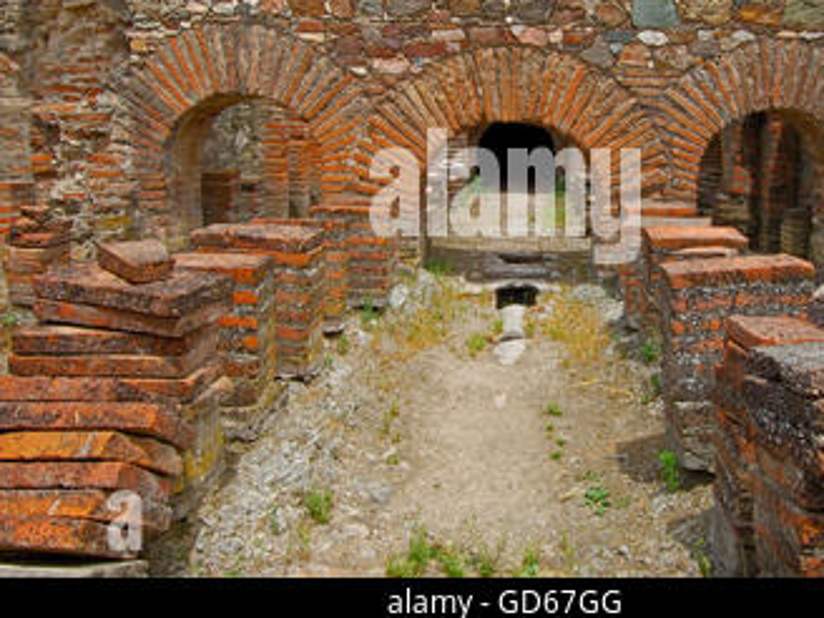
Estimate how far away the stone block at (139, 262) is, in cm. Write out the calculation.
Edges: (97, 264), (173, 260)
Actual span ~ 29.4 cm
Span in the image = sqrt((173 - 97)**2 + (264 - 260)**2) = 76 px
Focal length ~ 690 px
Depth = focal length * actual span / span in the image = 690 * 29.4 / 76 = 266.9 cm
